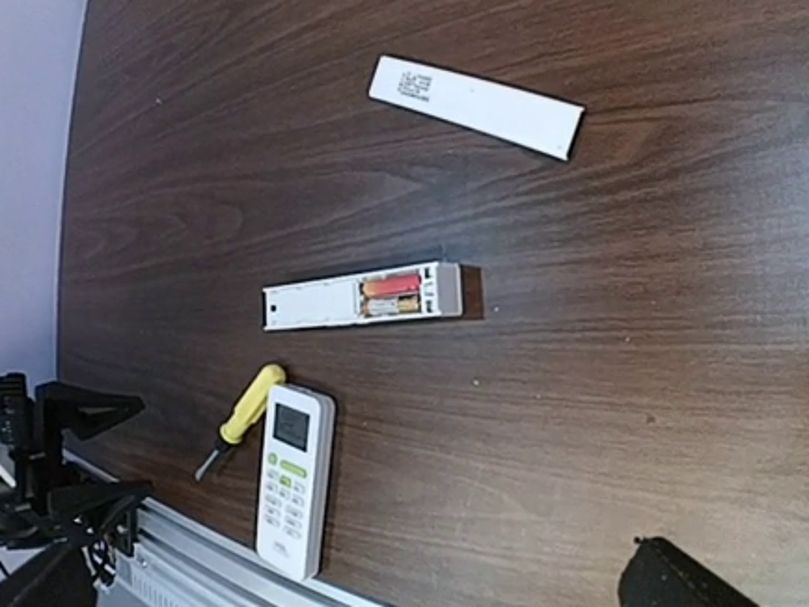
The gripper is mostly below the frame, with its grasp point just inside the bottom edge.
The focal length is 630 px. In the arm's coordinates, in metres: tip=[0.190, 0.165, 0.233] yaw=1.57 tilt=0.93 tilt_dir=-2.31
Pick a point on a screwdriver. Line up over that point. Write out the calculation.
Screwdriver: at (250, 408)
Going straight down, the gripper lands at: (708, 421)
Error right in the picture: about -0.316 m
Error up in the picture: about -0.002 m
Picture right, in the arm's axes = (cos(yaw), sin(yaw)) = (cos(1.57), sin(1.57)) = (0.001, 1.000)
Picture up, in the arm's axes = (-sin(yaw), cos(yaw)) = (-1.000, 0.001)
Move = error right * picture right + error up * picture up = -0.316 * (0.001, 1.000) + (-0.002) * (-1.000, 0.001) = (0.002, -0.316) m
Goal = tip + move = (0.190, 0.165) + (0.002, -0.316) = (0.192, -0.151) m
Length of the move = sqrt(0.002^2 + (-0.316)^2) = 0.316 m
Lined up already (within 0.02 m)? 0.316 >= 0.02, so no
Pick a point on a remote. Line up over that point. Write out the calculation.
Remote: at (299, 423)
Going straight down, the gripper lands at: (708, 421)
Error right in the picture: about -0.259 m
Error up in the picture: about -0.009 m
Picture right, in the arm's axes = (cos(yaw), sin(yaw)) = (cos(1.57), sin(1.57)) = (0.001, 1.000)
Picture up, in the arm's axes = (-sin(yaw), cos(yaw)) = (-1.000, 0.001)
Move = error right * picture right + error up * picture up = -0.259 * (0.001, 1.000) + (-0.009) * (-1.000, 0.001) = (0.009, -0.259) m
Goal = tip + move = (0.190, 0.165) + (0.009, -0.259) = (0.199, -0.094) m
Length of the move = sqrt(0.009^2 + (-0.259)^2) = 0.259 m
Lined up already (within 0.02 m)? 0.259 >= 0.02, so no
